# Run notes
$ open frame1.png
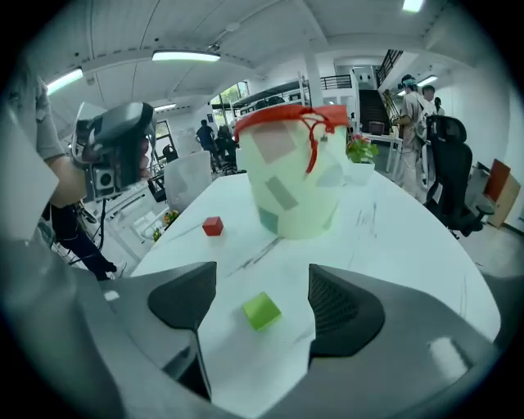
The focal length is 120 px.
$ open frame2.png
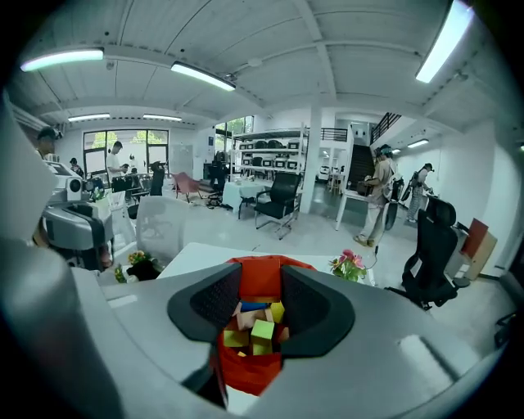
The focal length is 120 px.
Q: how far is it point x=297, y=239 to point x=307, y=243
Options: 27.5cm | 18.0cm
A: 18.0cm
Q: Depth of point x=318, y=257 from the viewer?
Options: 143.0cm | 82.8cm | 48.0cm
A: 48.0cm
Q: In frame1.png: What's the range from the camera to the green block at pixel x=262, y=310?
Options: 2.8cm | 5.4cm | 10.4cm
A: 10.4cm
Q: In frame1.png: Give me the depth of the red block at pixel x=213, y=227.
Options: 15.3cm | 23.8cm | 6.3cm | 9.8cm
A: 23.8cm
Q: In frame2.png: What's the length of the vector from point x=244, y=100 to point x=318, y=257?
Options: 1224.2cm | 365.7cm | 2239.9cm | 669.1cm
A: 365.7cm
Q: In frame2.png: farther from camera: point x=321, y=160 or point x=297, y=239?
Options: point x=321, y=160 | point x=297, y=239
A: point x=321, y=160
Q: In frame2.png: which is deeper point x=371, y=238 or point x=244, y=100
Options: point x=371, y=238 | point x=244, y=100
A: point x=244, y=100
